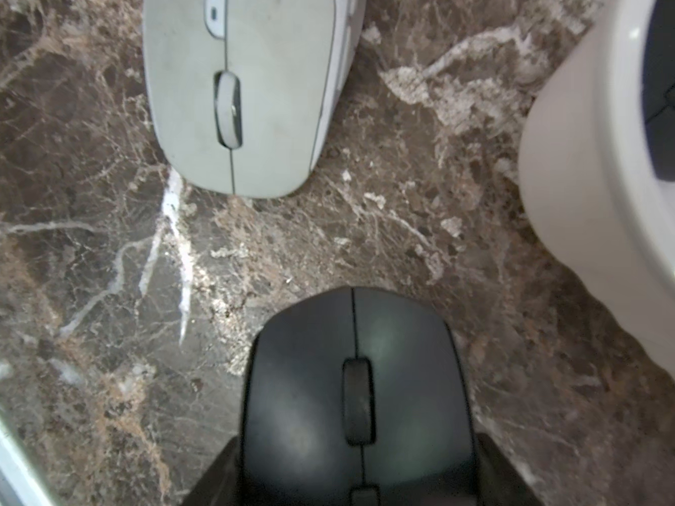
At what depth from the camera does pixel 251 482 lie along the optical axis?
0.232 ft

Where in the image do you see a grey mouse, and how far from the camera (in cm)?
(248, 75), 9.9 cm

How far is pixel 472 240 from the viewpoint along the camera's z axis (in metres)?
0.127

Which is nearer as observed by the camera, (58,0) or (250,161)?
(250,161)

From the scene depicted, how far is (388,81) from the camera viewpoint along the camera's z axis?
0.129m

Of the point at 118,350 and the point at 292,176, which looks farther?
the point at 118,350

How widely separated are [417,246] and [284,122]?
0.063m

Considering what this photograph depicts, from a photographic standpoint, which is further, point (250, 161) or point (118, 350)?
point (118, 350)

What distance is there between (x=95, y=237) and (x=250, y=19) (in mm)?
97

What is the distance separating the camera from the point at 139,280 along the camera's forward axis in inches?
5.28

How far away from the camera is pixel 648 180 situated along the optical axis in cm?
5.8

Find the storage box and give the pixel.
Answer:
[606, 231]

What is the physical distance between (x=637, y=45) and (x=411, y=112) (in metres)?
0.075

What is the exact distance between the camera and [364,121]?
0.129 m

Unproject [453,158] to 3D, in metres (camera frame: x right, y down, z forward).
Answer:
(0.044, -0.033, 0.128)

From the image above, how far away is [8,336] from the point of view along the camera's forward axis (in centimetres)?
13.7

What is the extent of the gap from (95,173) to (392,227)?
11.5 cm

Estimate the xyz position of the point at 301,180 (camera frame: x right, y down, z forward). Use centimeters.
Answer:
(-1.1, -2.2, 11.1)

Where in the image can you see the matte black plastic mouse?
(360, 421)

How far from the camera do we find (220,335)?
132mm
